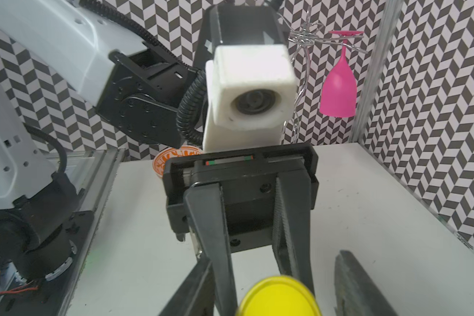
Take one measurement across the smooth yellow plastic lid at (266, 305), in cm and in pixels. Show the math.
True size ≈ 2.9 cm
Edge pixels: (239, 305), (317, 305)
Size in the image = 317 - 239 = 78 px
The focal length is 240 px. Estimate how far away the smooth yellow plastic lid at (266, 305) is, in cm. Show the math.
Distance from the camera = focal length * true size / size in the image = 240 * 2.9 / 78 = 8.9 cm
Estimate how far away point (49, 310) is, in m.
0.325
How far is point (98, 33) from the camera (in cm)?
19.4
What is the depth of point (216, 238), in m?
0.126
